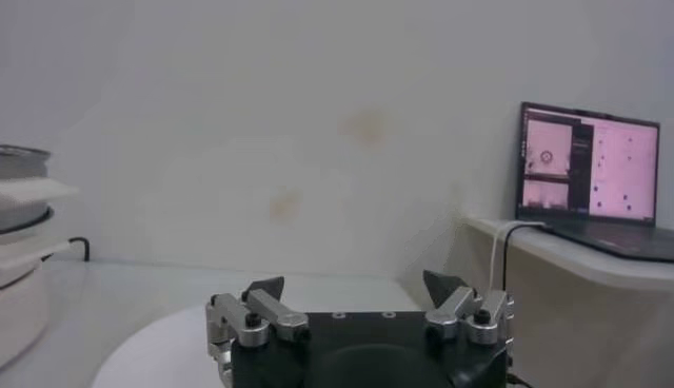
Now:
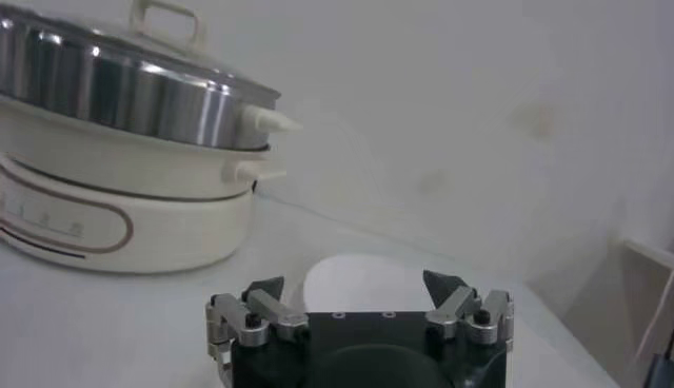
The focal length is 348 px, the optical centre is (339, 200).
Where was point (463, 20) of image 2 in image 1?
[274, 42]
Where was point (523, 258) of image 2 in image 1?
[386, 256]
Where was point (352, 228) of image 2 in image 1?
[210, 269]
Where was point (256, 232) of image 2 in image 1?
[76, 308]
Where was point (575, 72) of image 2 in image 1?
[387, 77]
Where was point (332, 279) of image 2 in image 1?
[155, 345]
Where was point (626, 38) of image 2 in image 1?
[420, 43]
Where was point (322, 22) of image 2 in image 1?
[127, 60]
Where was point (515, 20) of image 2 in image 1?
[323, 36]
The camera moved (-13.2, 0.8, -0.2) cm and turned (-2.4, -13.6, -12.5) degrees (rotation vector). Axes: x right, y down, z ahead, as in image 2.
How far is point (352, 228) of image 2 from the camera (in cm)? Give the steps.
Match in image 1: (210, 269)
Lens distortion: small
Without the rotation = (210, 269) rotated by (2.4, 13.6, 12.5) degrees = (288, 231)
Parallax in x = 288 - 352 = -64 px
Pixels from centre = 288 - 339 = -51 px
Depth = (focal length · move right - pixels from centre · move ahead) / parallax = (348 · (-13.2) - (-51) · (-0.2)) / (-64) = (-4593.6 - 10.2) / (-64) = -4603.8 / (-64) = 71.9 cm
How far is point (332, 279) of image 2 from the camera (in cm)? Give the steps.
Match in image 1: (155, 345)
Lens distortion: small
Without the rotation = (155, 345) rotated by (2.4, 13.6, 12.5) degrees = (230, 285)
Parallax in x = 230 - 332 = -102 px
Pixels from centre = 230 - 339 = -109 px
Depth = (focal length · move right - pixels from centre · move ahead) / parallax = (348 · (-13.2) - (-109) · (-0.2)) / (-102) = (-4593.6 - 21.8) / (-102) = -4615.4 / (-102) = 45.2 cm
